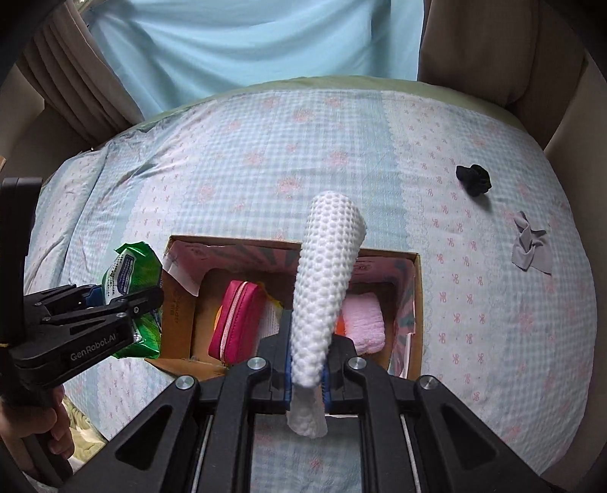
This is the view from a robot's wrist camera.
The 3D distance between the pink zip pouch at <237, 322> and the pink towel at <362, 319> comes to 14 cm.
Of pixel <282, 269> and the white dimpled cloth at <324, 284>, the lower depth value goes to the white dimpled cloth at <324, 284>.
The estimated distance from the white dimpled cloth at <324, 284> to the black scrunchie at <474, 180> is 40 cm.
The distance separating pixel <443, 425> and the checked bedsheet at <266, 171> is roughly 44 cm.
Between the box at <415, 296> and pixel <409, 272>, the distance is 4 cm.
